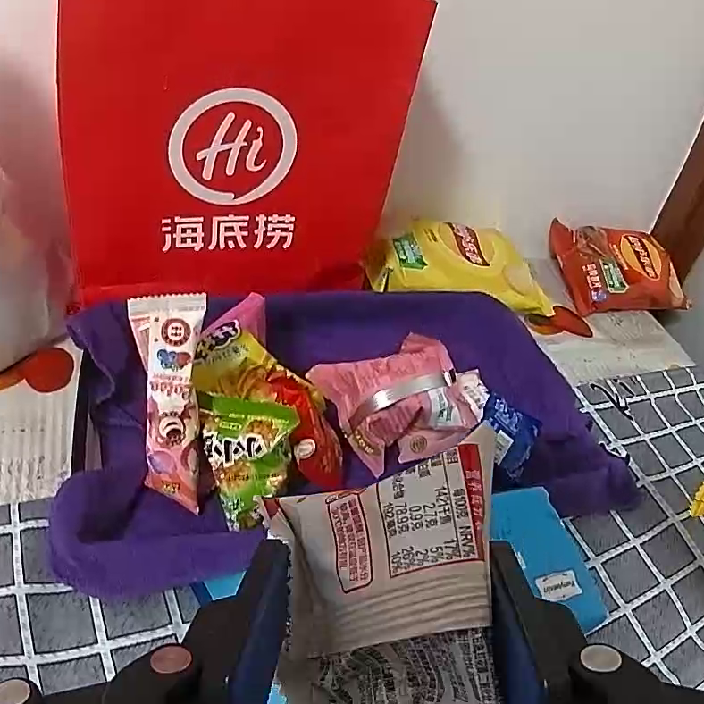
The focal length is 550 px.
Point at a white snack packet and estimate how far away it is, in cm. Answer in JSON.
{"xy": [394, 573], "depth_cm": 10.2}
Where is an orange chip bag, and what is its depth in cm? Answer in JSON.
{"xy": [617, 269], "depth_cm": 56.8}
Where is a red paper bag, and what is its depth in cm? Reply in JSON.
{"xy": [233, 153], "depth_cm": 31.7}
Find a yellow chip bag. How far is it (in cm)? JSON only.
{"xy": [456, 251], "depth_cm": 49.3}
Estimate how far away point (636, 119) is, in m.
0.51
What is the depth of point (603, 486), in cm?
34.9
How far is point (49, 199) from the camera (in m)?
0.35
